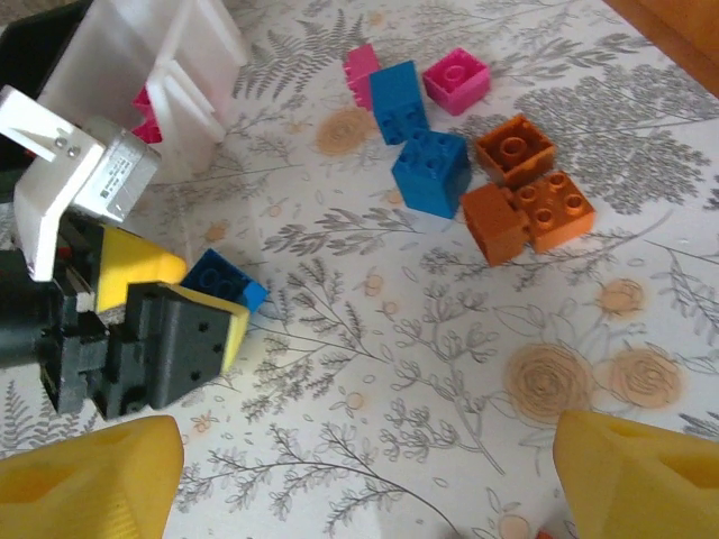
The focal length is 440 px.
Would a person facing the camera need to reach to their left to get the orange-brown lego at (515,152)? yes
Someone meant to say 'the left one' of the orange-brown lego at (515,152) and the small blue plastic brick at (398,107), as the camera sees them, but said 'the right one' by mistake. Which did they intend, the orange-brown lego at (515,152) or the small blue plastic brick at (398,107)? the small blue plastic brick
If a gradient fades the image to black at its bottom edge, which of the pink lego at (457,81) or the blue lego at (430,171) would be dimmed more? the blue lego
